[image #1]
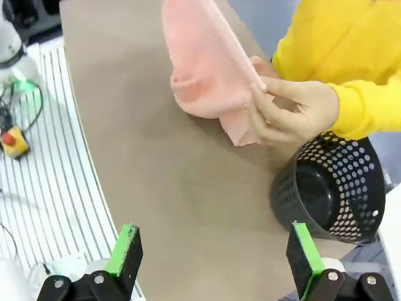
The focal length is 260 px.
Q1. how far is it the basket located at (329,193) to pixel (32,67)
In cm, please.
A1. About 107.5 centimetres.

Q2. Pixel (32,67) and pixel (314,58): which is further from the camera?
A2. Pixel (32,67) is more distant.

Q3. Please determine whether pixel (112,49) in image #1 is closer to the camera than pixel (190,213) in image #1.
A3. No.

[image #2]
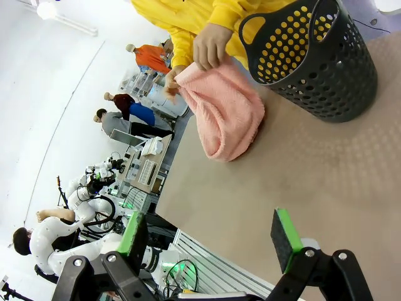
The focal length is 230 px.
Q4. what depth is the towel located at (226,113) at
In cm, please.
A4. About 65.6 centimetres.

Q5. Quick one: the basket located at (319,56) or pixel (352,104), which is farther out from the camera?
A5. Looks like pixel (352,104).

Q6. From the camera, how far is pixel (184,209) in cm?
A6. Maybe 91.2 centimetres.

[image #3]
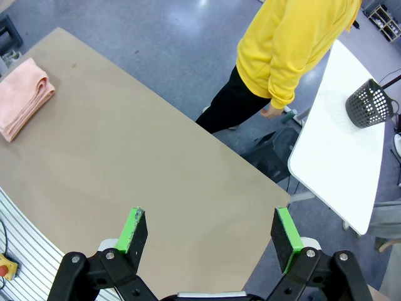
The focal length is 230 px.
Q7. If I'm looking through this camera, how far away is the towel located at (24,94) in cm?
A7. 59.3 centimetres from the camera.

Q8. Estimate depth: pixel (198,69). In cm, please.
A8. Maybe 191.3 centimetres.

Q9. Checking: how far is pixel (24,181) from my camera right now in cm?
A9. 56.1 centimetres.

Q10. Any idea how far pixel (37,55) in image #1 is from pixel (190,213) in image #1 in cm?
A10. ~85.4 centimetres

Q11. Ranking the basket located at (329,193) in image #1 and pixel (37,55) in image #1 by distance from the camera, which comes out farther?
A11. Looks like pixel (37,55) in image #1.

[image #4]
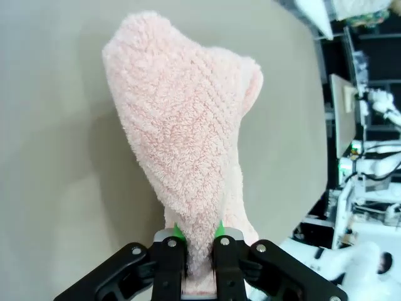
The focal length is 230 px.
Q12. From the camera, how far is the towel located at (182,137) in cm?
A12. 10.7 centimetres or so.

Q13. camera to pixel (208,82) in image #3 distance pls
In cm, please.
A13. About 189.7 centimetres.

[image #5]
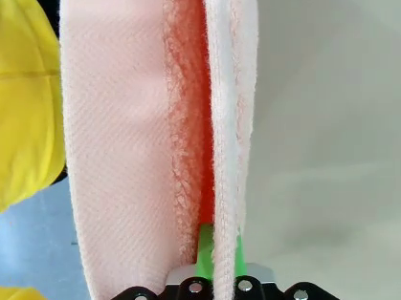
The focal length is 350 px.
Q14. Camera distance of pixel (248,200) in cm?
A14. Approximately 49.4 centimetres.

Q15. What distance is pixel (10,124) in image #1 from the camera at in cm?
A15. About 73.3 centimetres from the camera.

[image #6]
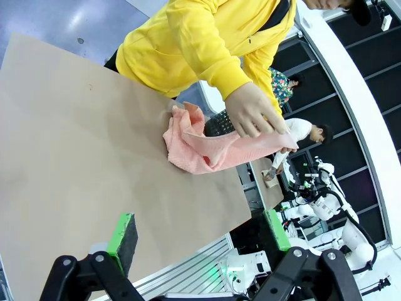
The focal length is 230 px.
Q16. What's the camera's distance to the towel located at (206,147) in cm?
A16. Somewhere near 73.9 centimetres.

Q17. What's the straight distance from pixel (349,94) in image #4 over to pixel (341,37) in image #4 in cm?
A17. roughly 224.1 centimetres

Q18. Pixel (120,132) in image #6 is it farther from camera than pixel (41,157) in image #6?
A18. Yes.

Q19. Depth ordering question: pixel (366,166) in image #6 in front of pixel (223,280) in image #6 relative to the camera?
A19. No.

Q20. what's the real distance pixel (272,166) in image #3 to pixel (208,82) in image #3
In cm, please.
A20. Around 93.1 centimetres, point to point.

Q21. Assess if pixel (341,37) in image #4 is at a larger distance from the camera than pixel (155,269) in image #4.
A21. Yes.

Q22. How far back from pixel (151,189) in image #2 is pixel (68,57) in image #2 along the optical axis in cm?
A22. Around 136.0 centimetres deeper.

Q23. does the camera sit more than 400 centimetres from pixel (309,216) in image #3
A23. No.

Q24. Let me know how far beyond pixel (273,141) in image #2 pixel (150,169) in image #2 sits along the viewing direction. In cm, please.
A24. By about 130.8 centimetres.

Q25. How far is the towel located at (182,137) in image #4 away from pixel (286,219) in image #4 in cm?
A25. About 48.1 centimetres.

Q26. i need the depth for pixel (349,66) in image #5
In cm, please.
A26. It's roughly 43.2 centimetres from the lens.

